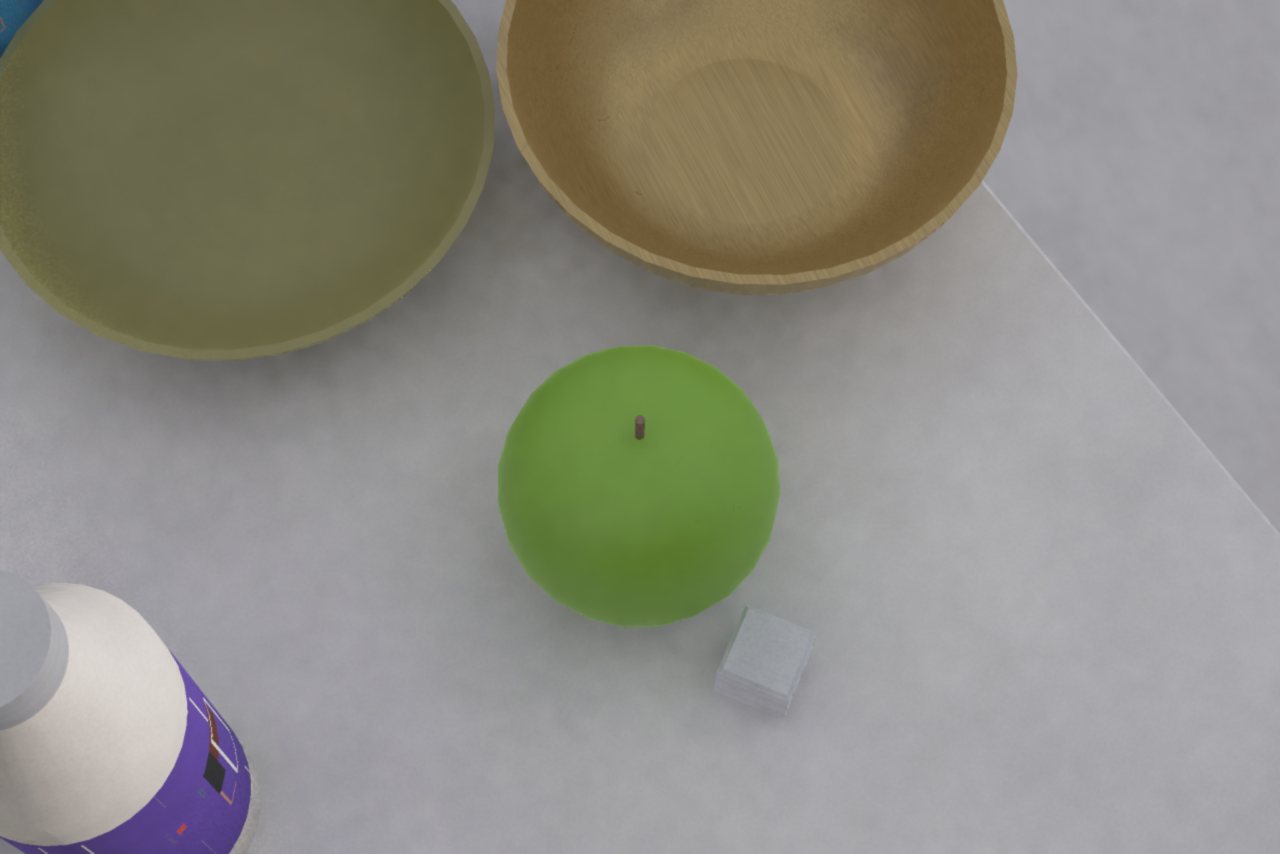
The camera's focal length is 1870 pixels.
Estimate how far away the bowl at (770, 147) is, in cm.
53.5
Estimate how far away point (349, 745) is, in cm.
51.7
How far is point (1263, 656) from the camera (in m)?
0.53
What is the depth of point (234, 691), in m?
0.52
